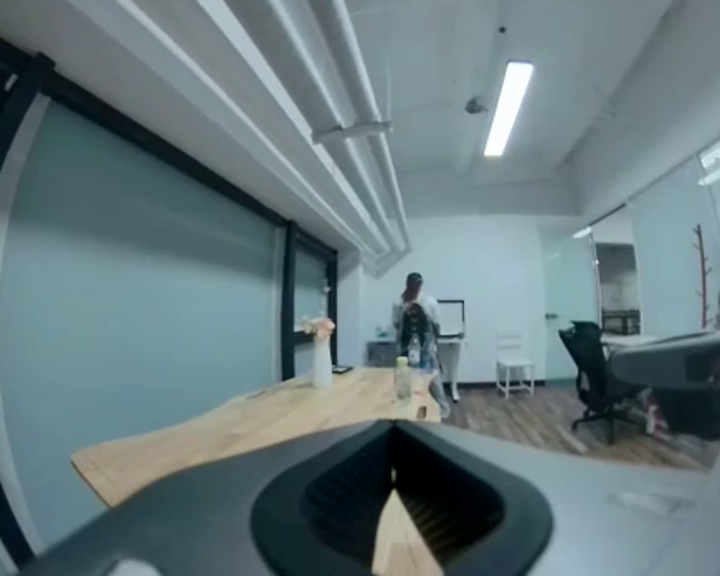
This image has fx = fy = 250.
Query: What's the range from the camera to pixel (464,278)?
Result: approximately 3.30 m
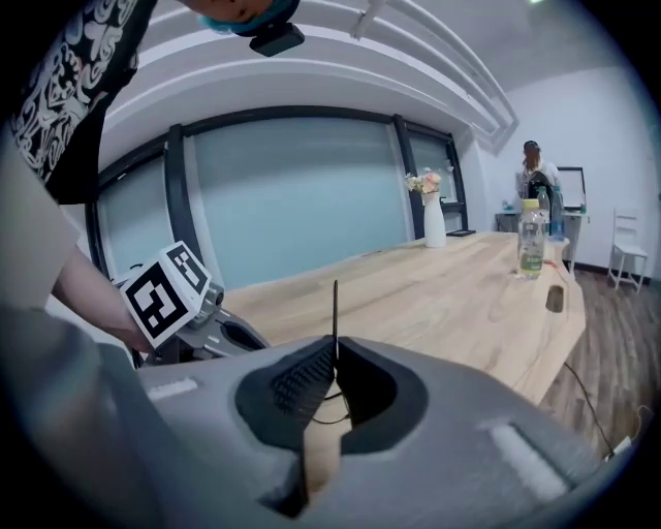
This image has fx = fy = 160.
Query: What's the range from the camera to pixel (216,182)?
Result: approximately 0.78 m
